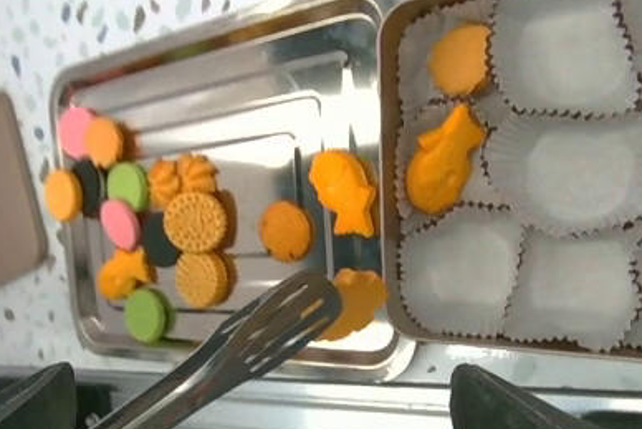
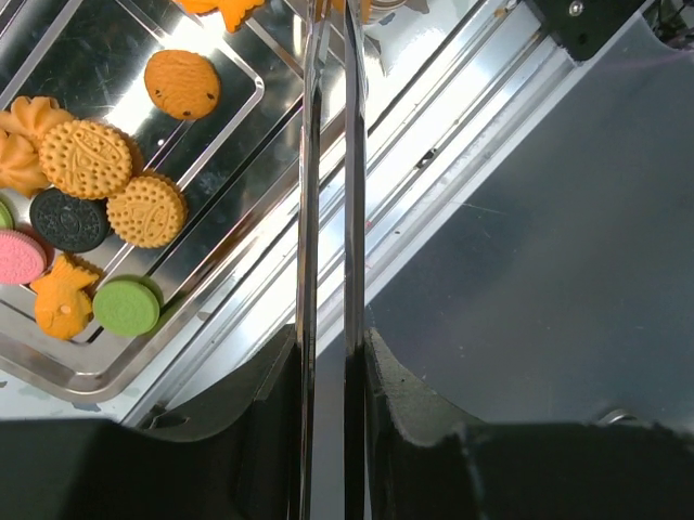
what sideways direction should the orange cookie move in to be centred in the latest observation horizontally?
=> right
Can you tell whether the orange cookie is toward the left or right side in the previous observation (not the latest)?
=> left
